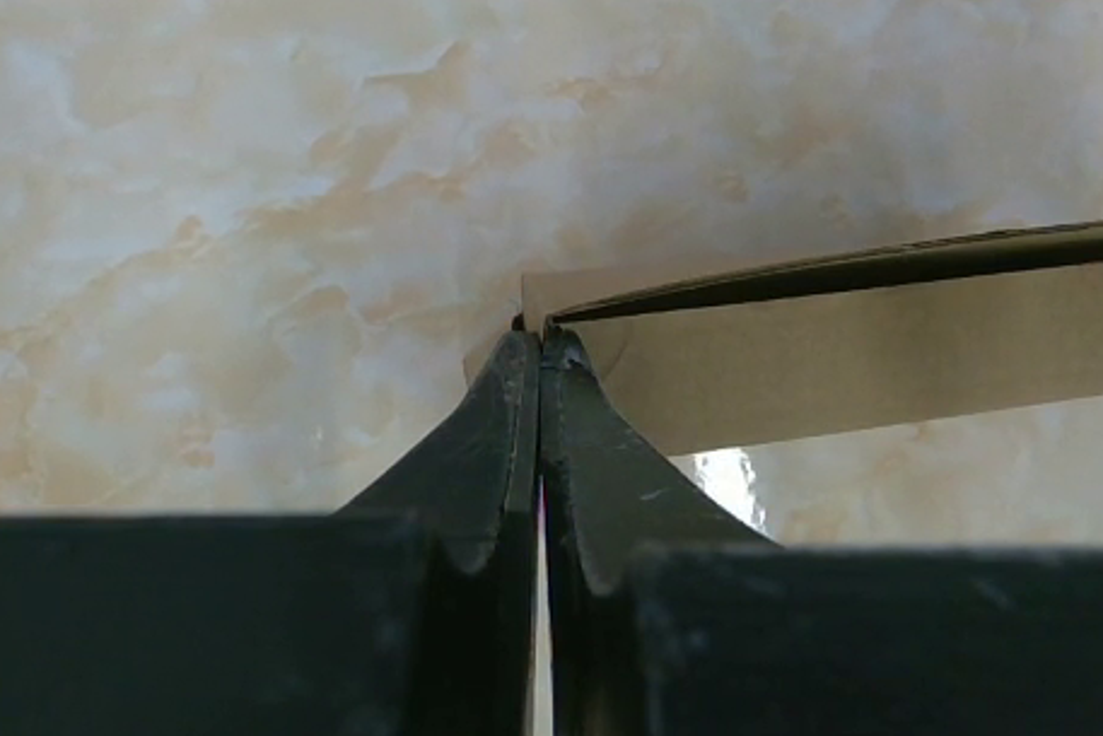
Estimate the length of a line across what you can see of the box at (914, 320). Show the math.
Actual size ≈ 3.0 cm
Edge pixels: (907, 244), (924, 419)
Size in pixels = √((924 - 907)² + (419 - 244)²) = 176 px
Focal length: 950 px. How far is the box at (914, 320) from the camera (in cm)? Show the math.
Depth = focal length × actual size / size in pixels = 950 × 3.0 / 176 = 16.2 cm
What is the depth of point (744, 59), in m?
0.258
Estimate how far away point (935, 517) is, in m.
0.246
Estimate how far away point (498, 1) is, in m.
0.249
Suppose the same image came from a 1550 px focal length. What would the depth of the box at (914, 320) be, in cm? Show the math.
Depth = focal length × actual size / size in pixels = 1550 × 3.0 / 176 = 26.4 cm
